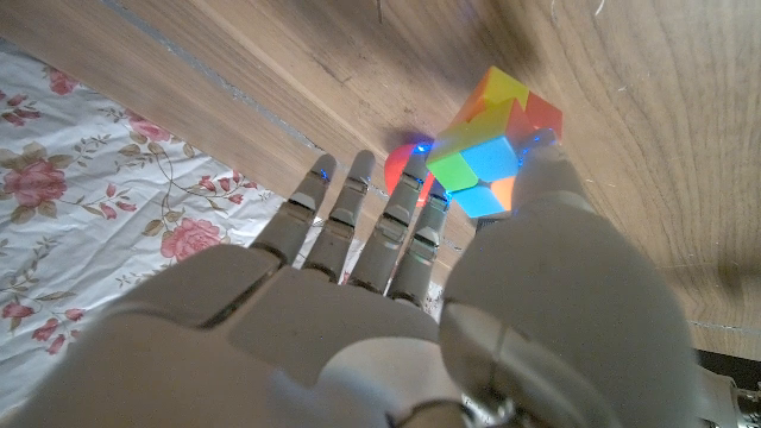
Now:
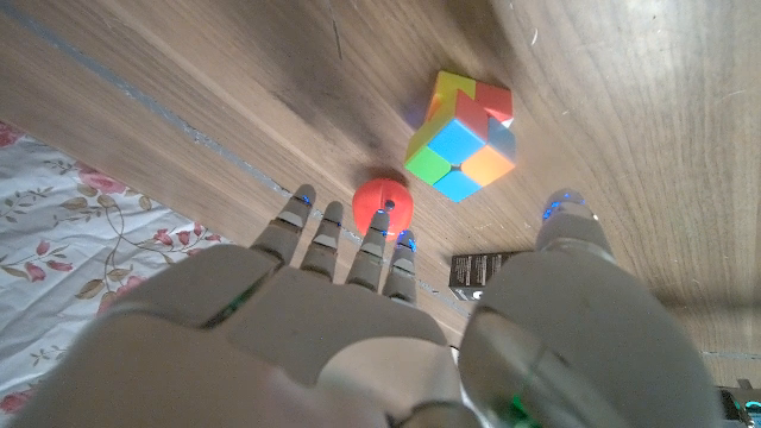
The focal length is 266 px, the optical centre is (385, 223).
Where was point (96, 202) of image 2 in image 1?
[147, 149]
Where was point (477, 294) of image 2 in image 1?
hidden
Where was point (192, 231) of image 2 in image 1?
[231, 178]
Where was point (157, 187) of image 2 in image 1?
[198, 136]
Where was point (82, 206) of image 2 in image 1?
[136, 152]
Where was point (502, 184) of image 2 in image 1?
hidden
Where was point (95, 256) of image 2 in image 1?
[153, 199]
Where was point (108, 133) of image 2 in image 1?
[153, 85]
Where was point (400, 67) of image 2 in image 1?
[443, 33]
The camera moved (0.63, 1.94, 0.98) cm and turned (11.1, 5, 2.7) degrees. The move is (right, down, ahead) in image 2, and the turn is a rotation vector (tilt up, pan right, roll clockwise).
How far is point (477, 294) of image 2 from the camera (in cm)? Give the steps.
Match in image 1: hidden, so can't triangulate
Estimated depth ≈ 33.1 cm
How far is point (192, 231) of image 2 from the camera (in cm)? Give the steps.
Match in image 1: (231, 178)
Lens distortion: small
With the camera's turn undone = (231, 178) rotated by (-11.1, -5, -2.7) degrees = (199, 237)
Disparity in x = 199 - 192 = 7 px, too small to triangulate
Estimated depth ≈ 47.7 cm
